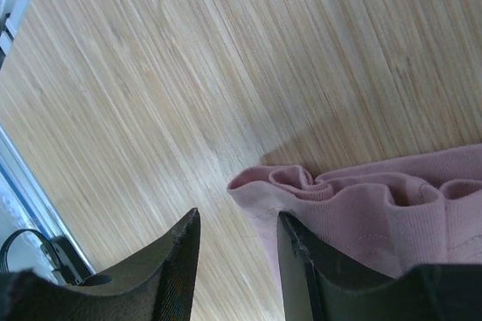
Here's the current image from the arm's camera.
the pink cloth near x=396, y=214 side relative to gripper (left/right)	Right.
